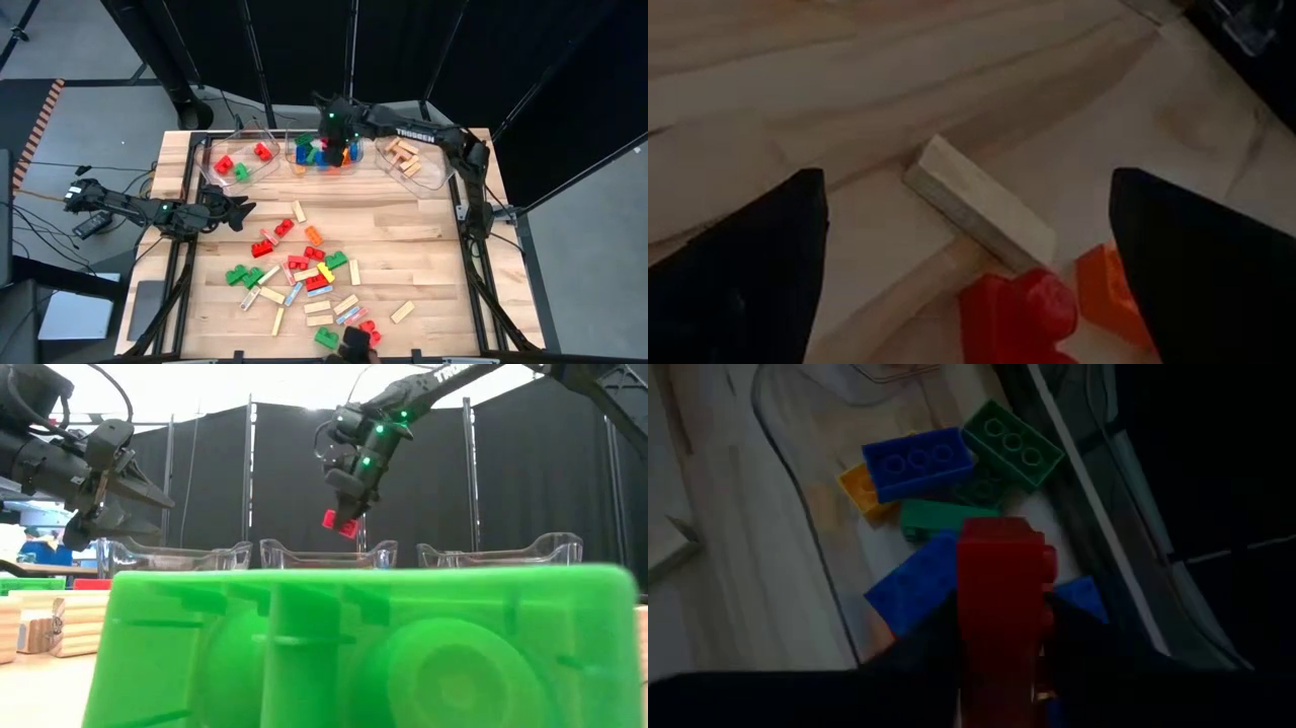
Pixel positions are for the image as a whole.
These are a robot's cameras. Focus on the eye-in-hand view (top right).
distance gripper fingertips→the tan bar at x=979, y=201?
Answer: Distance is 17.3 centimetres.
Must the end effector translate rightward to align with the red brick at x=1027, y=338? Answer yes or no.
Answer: yes
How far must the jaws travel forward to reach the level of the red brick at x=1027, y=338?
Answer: Around 8.5 centimetres forward.
